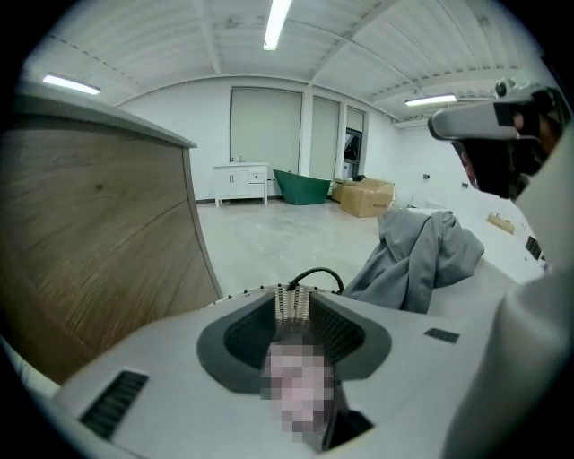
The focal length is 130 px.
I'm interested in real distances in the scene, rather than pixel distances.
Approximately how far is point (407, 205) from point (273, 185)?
3733mm

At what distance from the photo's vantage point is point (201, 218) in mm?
1855

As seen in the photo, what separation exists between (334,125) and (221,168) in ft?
9.467

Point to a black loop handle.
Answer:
(317, 274)

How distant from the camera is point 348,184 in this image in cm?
266.6

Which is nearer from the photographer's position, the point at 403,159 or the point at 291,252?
the point at 291,252

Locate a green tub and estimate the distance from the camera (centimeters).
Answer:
(300, 186), 247.8 centimeters

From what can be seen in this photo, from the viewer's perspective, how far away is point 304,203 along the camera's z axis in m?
2.710

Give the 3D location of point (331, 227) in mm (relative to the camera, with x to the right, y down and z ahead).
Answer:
(540, -2, 1724)

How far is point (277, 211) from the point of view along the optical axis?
225.6 centimetres

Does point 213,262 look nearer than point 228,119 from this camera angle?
Yes

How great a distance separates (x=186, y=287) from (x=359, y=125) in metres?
4.589

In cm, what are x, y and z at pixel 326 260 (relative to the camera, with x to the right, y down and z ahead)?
(30.5, 27.3, 108.1)

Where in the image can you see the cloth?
[418,255]

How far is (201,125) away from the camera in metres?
2.077

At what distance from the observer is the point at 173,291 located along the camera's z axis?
0.205 m

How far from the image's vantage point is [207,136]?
221.2 centimetres

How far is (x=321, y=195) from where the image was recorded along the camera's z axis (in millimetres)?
2824

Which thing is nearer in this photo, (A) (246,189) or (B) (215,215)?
(B) (215,215)

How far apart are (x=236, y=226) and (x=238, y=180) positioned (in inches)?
43.24
